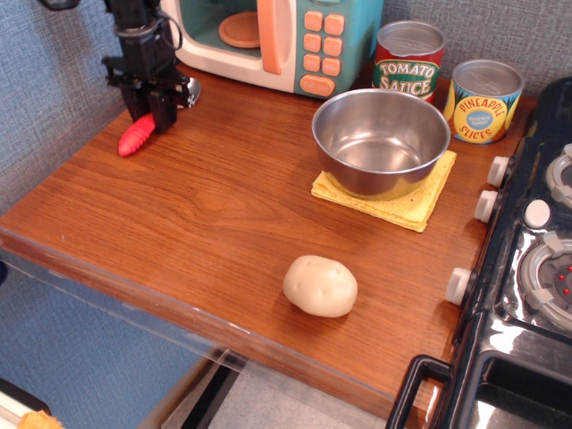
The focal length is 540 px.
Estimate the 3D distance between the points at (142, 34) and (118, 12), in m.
0.03
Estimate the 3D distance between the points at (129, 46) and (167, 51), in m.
0.04
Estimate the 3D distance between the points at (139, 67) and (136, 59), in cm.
0.8
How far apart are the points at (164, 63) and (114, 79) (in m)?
0.06
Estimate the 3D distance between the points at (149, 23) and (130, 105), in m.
0.09
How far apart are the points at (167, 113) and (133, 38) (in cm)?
8.9
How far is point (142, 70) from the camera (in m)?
0.51
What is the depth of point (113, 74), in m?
0.55
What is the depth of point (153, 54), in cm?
50.9
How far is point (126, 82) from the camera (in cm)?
53.6
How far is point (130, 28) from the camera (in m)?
0.49
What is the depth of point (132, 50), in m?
0.50
